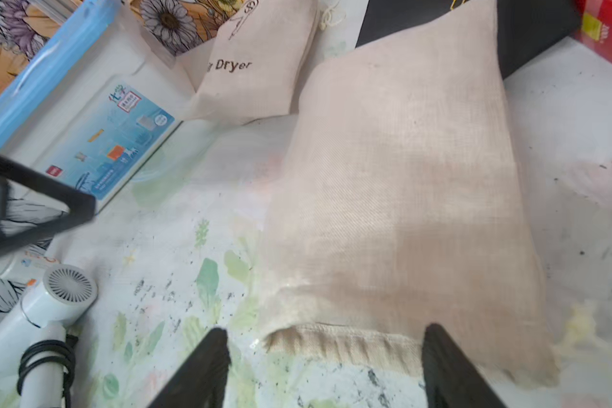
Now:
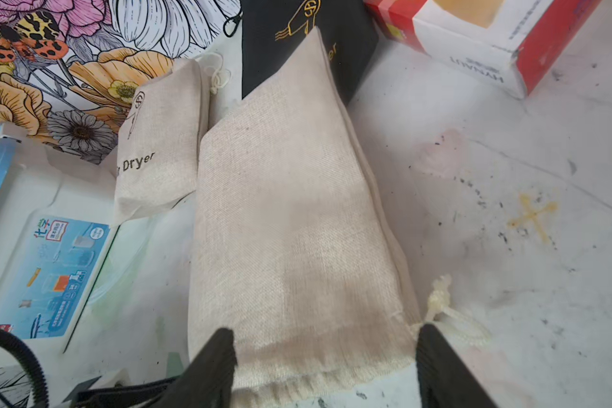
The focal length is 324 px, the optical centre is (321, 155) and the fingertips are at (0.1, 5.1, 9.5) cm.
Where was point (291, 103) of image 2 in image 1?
[441, 54]
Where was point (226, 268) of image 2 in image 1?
[322, 194]
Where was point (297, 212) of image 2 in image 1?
[420, 166]
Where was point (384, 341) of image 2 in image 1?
[516, 350]
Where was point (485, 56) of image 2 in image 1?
out of view
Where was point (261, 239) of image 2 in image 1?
[372, 179]
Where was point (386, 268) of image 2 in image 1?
[526, 270]
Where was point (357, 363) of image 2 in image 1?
[483, 360]
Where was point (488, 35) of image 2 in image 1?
out of view
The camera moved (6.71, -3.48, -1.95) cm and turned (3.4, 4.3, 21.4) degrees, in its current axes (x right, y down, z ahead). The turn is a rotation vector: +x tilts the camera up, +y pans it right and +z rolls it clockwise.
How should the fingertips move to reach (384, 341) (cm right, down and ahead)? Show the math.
In image 1: (516, 350)
Lens distortion: small
Without the rotation = (516, 350) rotated by (-3.4, -4.3, -21.4) degrees = (549, 286)
Disparity in x = 549 - 384 = 165 px
Pixels from centre = 549 - 321 = 228 px
Depth = (focal length · move right - pixels from centre · move ahead) / disparity = (324 · 6.71 - 228 · (-1.95)) / 165 = (2174.04 - (-444.6)) / 165 = 2618.64 / 165 = 15.9 cm
Right of the camera ≈ 3.1 cm
Down from the camera ≈ 8.5 cm
Offset = (right, down, depth) - fingertips = (3.1, 8.5, 15.9) - (0.1, 5.1, 9.5) = (3.0, 3.4, 6.4) cm
Between the fingers? no
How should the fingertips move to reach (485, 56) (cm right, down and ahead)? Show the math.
In image 1: out of view, so can't triangulate
Estimated depth ≈ 18.9 cm
Right of the camera ≈ 9.6 cm
Down from the camera ≈ -5.4 cm
Offset = (right, down, depth) - fingertips = (9.6, -5.4, 18.9) - (0.1, 5.1, 9.5) = (9.5, -10.5, 9.4) cm
Between the fingers? no
